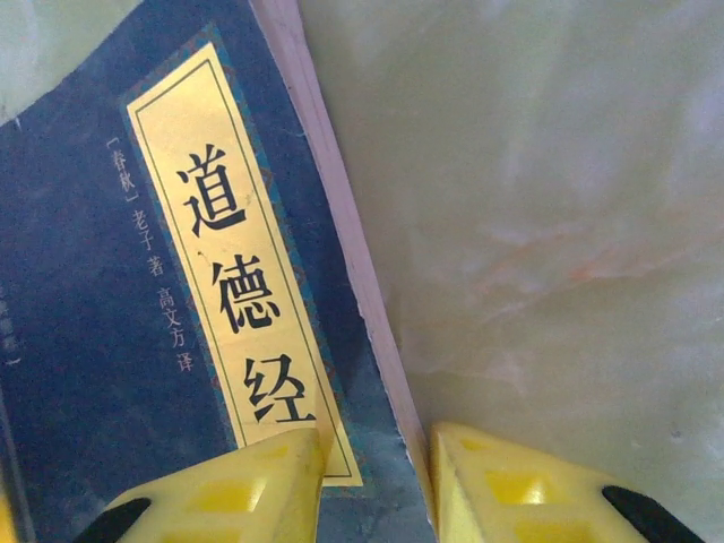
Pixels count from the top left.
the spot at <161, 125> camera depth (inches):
4
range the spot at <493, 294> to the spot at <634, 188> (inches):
1
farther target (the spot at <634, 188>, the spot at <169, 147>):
spot at <169, 147>
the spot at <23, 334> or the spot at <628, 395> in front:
spot at <628, 395>
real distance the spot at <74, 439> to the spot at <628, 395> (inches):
5
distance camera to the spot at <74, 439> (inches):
5
